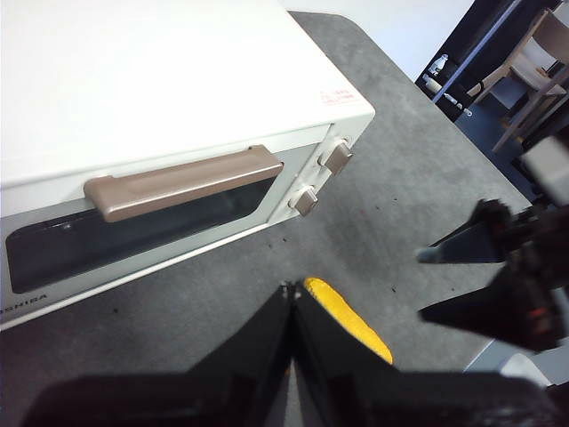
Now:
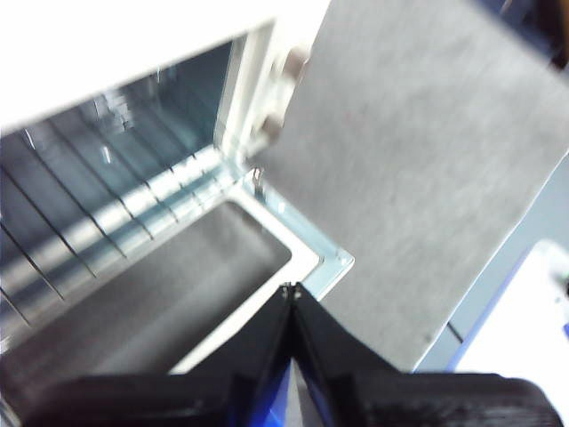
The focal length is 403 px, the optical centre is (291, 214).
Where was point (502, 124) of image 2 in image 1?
hidden
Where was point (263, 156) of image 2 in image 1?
[289, 228]
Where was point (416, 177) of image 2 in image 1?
[415, 273]
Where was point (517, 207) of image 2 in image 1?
hidden
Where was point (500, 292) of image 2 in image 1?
hidden
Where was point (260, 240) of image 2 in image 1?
hidden
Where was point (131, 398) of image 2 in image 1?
on the gripper
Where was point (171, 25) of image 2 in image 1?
[271, 114]
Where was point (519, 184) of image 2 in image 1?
hidden
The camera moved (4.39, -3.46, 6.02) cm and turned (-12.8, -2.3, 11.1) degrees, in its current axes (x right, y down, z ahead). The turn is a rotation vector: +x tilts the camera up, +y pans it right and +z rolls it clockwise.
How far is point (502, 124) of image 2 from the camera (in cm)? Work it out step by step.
Same point in image 1: hidden, so can't triangulate
Depth by eye ≈ 62.6 cm
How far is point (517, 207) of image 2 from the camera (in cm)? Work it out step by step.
Same point in image 1: hidden, so can't triangulate
Depth by eye ≈ 54.4 cm
